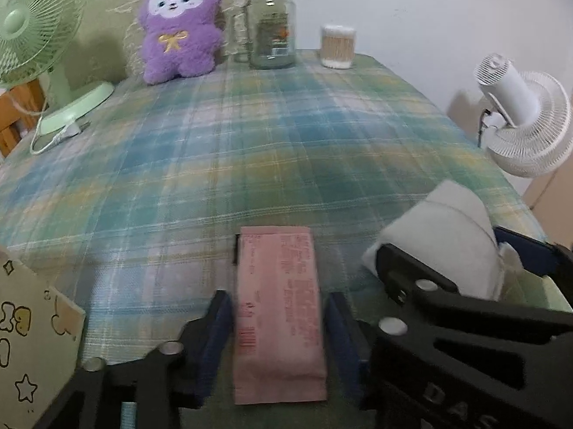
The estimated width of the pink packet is 4cm.
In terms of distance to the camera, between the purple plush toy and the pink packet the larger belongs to the purple plush toy.
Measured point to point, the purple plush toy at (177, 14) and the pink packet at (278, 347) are 44cm apart.
